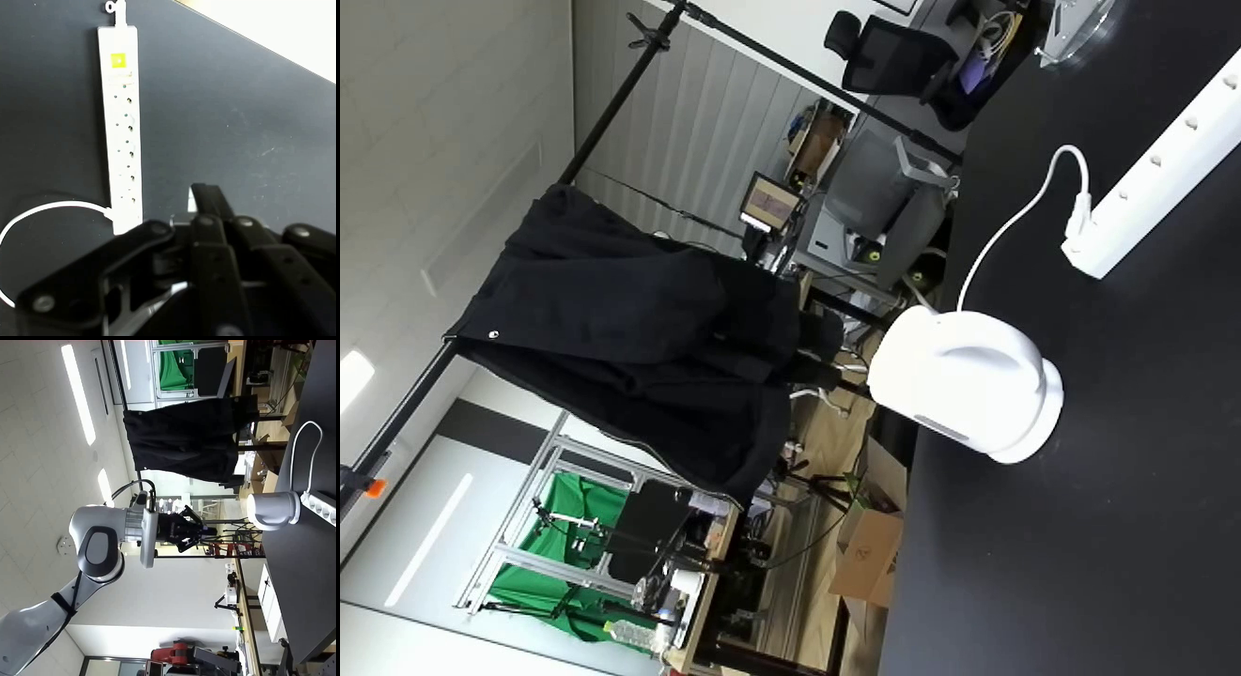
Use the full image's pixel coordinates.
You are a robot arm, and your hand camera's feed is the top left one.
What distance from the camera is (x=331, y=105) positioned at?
0.595 m

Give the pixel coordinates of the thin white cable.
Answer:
(70,203)

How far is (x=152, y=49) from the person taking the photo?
486 millimetres

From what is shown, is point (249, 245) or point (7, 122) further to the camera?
point (7, 122)

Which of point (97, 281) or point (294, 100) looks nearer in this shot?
point (97, 281)

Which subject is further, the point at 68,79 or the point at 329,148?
the point at 329,148

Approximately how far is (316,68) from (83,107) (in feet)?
1.438

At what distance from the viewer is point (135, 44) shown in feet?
1.452

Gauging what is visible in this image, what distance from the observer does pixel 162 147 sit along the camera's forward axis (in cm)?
55.9

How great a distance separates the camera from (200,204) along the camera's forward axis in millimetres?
147

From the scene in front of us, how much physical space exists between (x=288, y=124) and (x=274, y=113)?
0.035 metres

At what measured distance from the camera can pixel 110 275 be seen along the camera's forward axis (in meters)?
0.096

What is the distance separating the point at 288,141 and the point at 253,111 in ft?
0.304

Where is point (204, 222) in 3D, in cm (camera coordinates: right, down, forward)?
(1.3, 2.0, 12.9)

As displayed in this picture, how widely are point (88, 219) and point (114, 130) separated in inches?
7.20

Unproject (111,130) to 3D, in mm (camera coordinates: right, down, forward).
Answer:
(-84, -55, 500)

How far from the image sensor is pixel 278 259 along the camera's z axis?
10.0cm

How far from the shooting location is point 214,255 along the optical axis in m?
0.100
